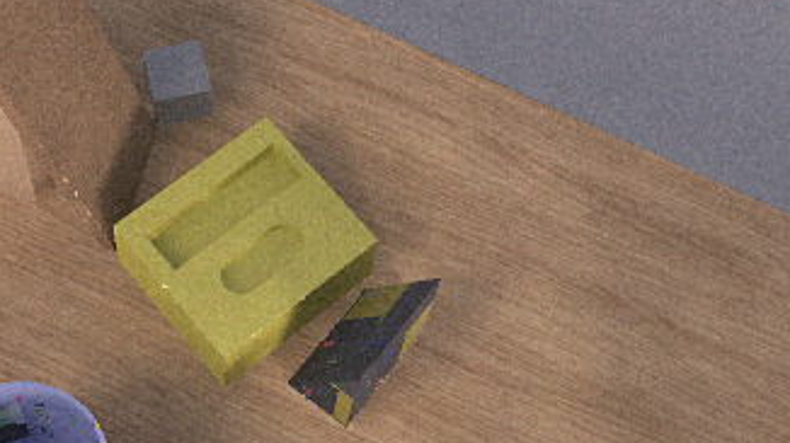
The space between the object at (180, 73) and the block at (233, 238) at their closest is 39 mm.
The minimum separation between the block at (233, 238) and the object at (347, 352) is 4 mm.
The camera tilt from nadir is 23 deg.
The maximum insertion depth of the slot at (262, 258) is 7 mm.
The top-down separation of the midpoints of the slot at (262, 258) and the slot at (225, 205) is 37 mm.
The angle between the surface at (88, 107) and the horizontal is 75 deg.
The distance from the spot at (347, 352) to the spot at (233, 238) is 87 mm.
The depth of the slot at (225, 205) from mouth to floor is 13 mm.
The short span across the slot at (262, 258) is 22 mm.
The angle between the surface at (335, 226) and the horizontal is 0 deg.
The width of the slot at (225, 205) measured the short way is 26 mm.
